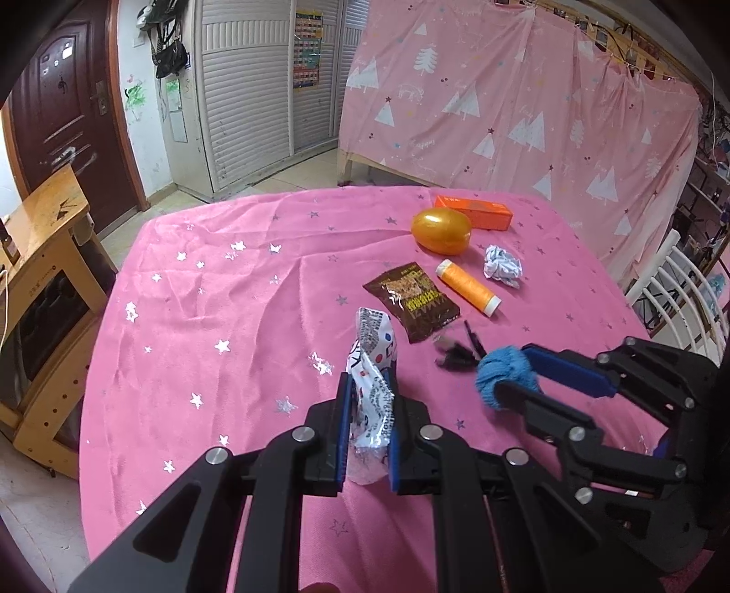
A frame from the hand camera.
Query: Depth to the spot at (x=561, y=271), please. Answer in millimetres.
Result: 262
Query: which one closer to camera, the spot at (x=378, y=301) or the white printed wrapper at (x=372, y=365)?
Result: white printed wrapper at (x=372, y=365)
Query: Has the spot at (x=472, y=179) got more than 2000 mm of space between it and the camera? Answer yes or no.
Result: no
